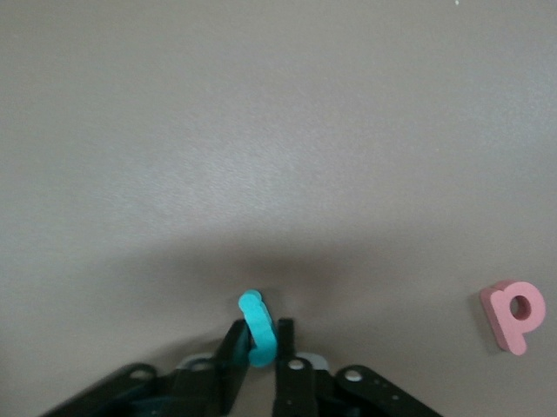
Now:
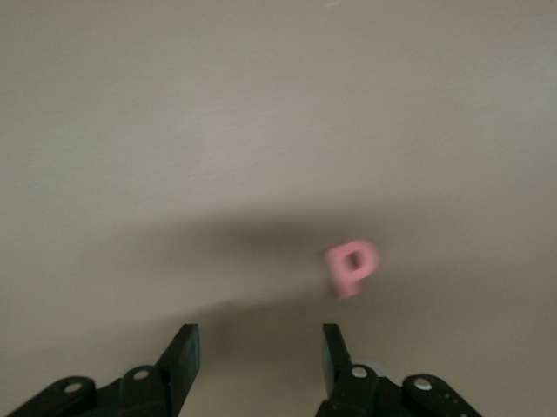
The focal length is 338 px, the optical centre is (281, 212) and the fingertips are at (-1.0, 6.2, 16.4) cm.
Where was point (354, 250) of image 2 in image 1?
[518, 295]
